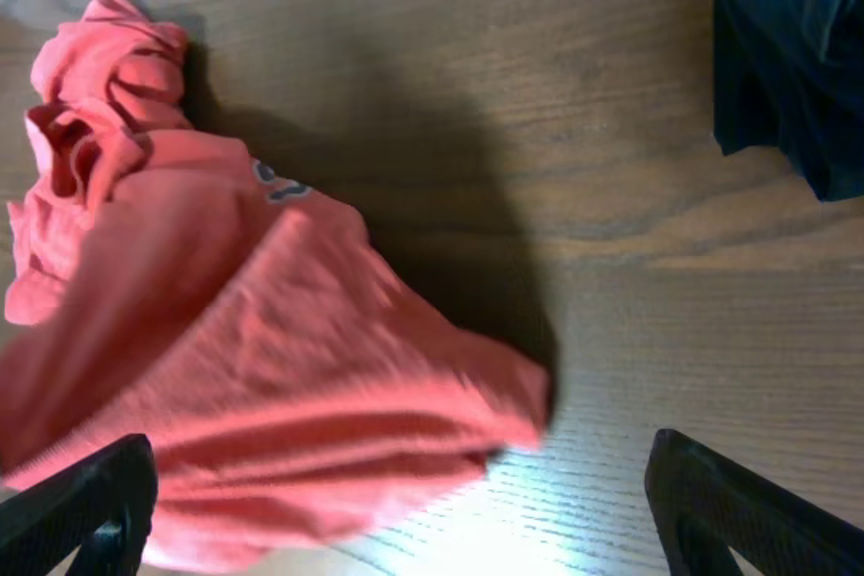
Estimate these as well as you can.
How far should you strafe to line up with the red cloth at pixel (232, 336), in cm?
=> left 7.2
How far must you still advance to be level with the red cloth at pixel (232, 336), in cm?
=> 12.5
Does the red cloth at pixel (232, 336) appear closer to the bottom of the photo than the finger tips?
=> no
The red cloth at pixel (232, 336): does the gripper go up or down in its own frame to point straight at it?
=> down
